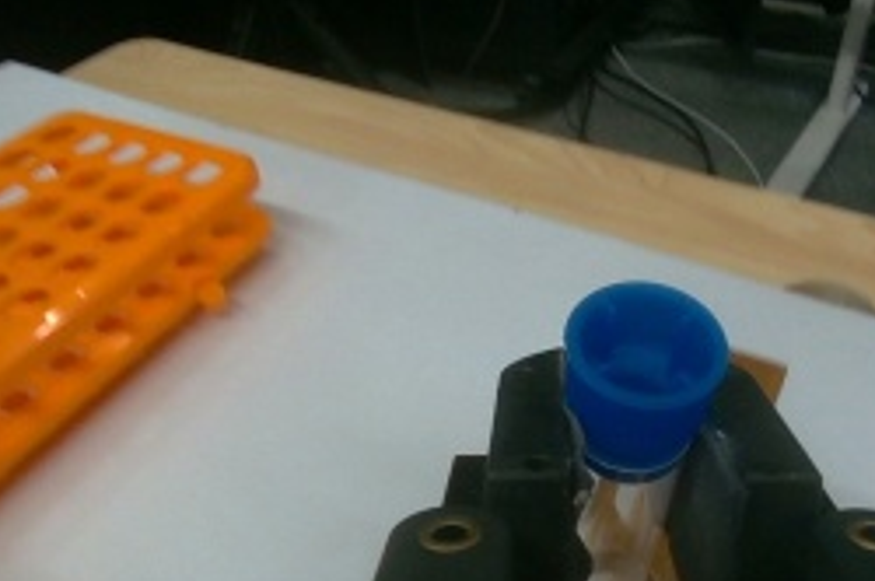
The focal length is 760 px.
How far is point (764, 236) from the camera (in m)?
0.384
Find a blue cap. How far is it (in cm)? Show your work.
Position in the image: (645, 337)
Opposite edges: (645, 285), (645, 477)
Apparent size = 477 − 285 = 192 px
True size ≈ 2.2 cm
Distance from the camera = focal length × true size ÷ apparent size = 760 × 2.2 ÷ 192 = 8.7 cm
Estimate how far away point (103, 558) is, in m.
0.252
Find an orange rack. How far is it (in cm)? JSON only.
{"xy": [1, 292], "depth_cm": 27.2}
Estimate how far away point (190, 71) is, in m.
0.534
